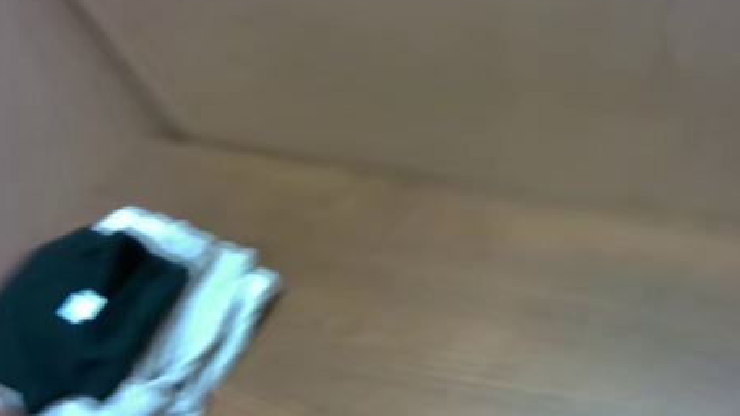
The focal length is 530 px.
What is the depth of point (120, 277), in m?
0.575
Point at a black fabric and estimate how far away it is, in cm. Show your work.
Pixel: (57, 358)
Edge pixels: (22, 394), (126, 235)
Apparent size = sqrt((126 - 22)**2 + (394 - 235)**2) = 190 px
True size ~ 20.0 cm
Distance = focal length * true size / apparent size = 530 * 20.0 / 190 = 55.8 cm
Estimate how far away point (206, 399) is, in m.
0.620
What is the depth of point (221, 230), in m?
0.814
